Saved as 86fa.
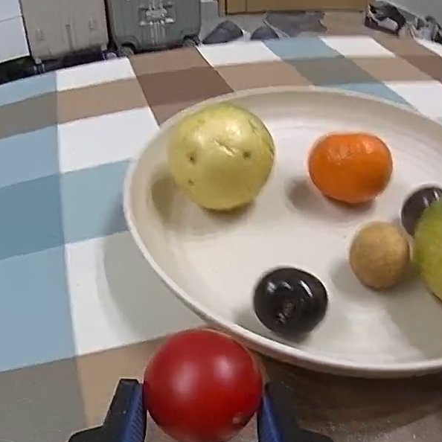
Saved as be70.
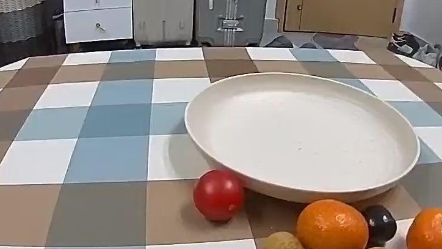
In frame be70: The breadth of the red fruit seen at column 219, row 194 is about 38 millimeters.
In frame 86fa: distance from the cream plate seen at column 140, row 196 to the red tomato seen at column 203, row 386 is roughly 140 millimeters
